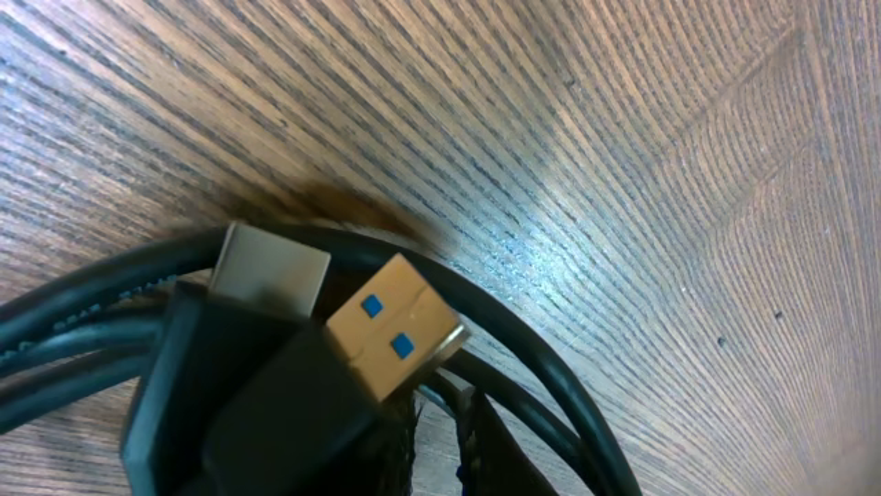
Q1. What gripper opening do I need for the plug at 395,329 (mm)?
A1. I'd put it at 16 millimetres.

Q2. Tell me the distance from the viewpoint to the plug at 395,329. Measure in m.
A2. Its depth is about 0.07 metres.

